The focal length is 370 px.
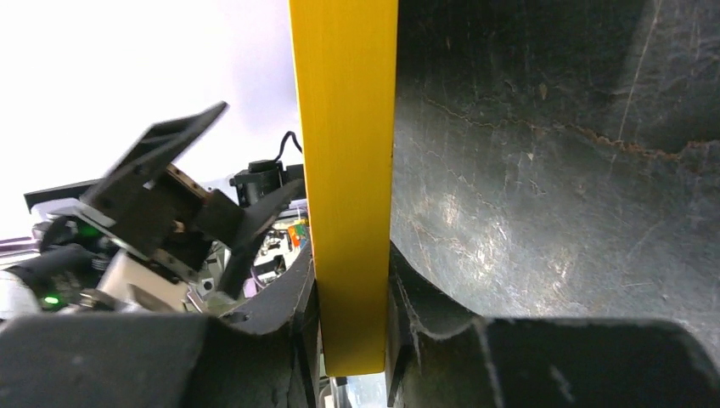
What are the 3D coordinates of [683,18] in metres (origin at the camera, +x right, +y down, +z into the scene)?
(0.075, -0.043, 0.084)

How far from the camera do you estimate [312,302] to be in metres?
0.093

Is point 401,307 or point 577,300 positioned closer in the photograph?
point 401,307

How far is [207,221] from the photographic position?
332 millimetres

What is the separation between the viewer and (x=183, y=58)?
0.765m

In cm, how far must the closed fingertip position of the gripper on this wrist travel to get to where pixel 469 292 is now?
9.0

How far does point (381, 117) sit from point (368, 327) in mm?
67

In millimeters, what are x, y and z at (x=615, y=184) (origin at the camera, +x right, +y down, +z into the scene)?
(76, -6, 107)

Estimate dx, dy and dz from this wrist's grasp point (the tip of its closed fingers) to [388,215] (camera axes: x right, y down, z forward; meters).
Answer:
(0.009, -0.014, -0.055)

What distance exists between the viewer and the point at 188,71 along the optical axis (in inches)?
30.70

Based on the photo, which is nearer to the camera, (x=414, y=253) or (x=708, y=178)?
(x=708, y=178)

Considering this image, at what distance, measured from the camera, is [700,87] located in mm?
83

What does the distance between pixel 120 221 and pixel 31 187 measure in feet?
2.537

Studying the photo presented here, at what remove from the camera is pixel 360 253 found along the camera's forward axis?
0.101 meters

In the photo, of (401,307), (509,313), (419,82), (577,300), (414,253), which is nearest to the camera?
(401,307)

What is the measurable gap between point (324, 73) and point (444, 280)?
0.614 ft

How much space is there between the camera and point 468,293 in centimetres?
20.8

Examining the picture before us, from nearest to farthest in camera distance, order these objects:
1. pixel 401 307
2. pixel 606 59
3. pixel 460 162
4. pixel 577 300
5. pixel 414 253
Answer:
pixel 401 307
pixel 606 59
pixel 577 300
pixel 460 162
pixel 414 253

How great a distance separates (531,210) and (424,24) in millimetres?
124

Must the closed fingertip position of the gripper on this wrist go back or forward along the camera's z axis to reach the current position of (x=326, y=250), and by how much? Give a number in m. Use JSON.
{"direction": "back", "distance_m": 0.050}

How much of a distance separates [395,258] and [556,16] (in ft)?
0.307

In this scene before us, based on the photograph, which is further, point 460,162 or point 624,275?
point 460,162

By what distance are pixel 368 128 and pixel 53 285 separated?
1.034 ft

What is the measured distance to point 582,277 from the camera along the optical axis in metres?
0.124

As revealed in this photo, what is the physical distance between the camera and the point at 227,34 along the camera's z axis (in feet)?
2.506

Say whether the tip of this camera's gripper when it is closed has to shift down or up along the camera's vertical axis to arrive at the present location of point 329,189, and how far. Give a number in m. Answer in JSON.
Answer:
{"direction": "up", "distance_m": 0.021}

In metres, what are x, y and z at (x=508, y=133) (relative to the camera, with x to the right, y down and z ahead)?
(0.062, -0.029, 0.151)
